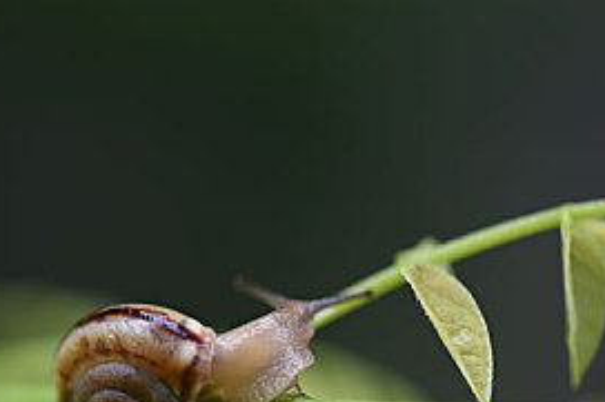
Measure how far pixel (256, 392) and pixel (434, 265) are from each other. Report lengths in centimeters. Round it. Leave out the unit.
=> 2
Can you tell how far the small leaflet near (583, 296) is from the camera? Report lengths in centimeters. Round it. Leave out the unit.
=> 17
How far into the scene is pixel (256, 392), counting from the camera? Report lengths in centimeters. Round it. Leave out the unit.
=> 17
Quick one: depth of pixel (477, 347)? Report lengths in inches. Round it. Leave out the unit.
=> 6
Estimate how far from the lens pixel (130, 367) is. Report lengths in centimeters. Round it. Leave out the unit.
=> 17
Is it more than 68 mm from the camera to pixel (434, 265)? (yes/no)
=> yes
